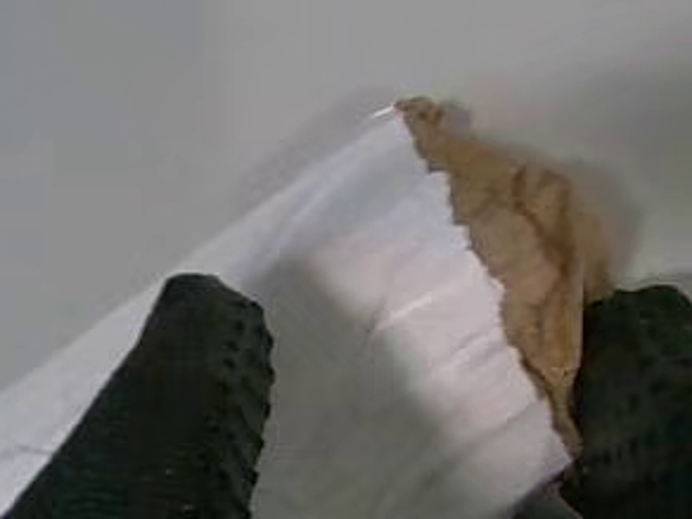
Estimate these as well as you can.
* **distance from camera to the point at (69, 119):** 14.7 centimetres.
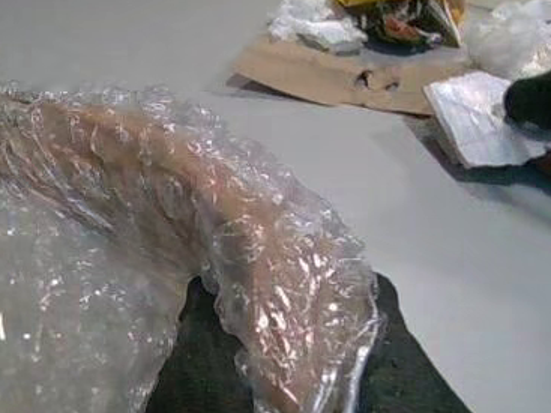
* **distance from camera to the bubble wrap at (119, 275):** 11.6 centimetres.
